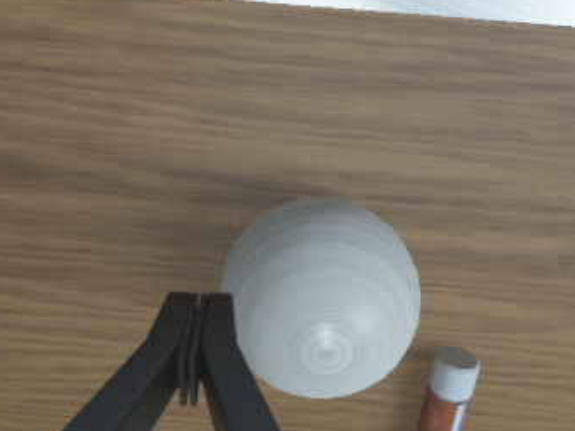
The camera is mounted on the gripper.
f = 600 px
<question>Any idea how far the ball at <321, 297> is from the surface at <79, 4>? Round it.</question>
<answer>Approx. 11 cm.</answer>
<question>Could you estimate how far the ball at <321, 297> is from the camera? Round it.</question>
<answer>Approx. 14 cm.</answer>
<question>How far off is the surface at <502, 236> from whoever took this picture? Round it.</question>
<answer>Approx. 20 cm.</answer>
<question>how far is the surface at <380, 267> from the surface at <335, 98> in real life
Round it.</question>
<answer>Approx. 6 cm.</answer>
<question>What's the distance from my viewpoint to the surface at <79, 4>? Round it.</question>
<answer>Approx. 17 cm.</answer>
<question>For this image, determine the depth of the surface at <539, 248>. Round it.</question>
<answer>Approx. 20 cm.</answer>
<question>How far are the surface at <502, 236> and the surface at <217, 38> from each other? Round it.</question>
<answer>Approx. 11 cm.</answer>
